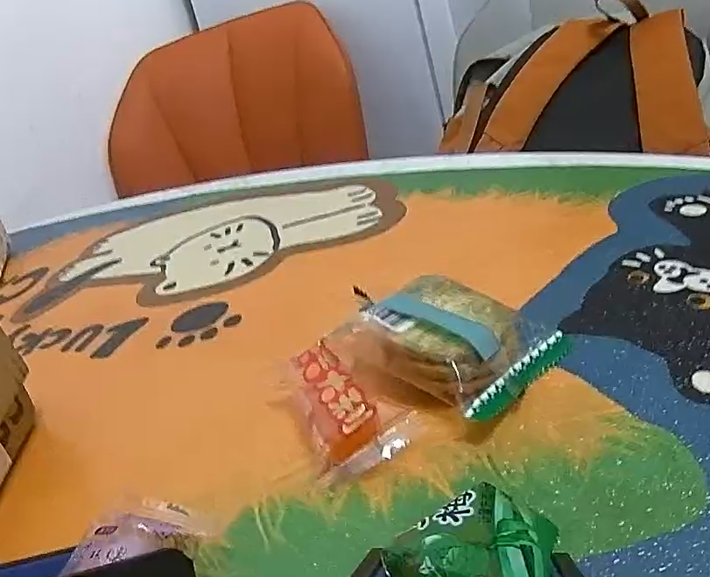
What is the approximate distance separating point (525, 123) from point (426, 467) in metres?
0.584

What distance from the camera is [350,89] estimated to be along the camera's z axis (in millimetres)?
1056

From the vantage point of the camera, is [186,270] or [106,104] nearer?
[186,270]

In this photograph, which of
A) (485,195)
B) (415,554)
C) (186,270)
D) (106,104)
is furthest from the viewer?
(106,104)

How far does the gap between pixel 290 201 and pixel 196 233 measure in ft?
0.263

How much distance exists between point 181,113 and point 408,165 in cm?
77.9

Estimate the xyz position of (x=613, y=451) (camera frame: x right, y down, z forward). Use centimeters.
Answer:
(8.4, 5.2, 19.7)

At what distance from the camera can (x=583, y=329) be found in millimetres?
261

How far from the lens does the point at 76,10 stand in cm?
105.9

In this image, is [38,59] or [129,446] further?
[38,59]

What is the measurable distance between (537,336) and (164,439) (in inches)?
6.61

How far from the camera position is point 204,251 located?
18.70 inches

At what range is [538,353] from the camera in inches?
9.70

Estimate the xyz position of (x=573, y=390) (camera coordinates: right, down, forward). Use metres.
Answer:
(0.080, 0.037, 0.229)

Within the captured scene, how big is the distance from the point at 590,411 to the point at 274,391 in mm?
137

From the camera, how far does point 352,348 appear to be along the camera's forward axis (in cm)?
25.0

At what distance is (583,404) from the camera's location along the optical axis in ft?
0.726

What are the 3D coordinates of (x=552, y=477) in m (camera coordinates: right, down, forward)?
(0.063, 0.060, 0.195)

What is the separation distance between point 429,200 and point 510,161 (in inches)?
3.10

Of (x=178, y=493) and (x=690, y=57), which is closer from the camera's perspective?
(x=178, y=493)

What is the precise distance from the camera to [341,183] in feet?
1.698

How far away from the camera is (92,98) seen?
1.113 metres

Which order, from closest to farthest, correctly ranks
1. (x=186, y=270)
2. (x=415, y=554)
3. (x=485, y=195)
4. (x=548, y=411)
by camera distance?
1. (x=415, y=554)
2. (x=548, y=411)
3. (x=485, y=195)
4. (x=186, y=270)
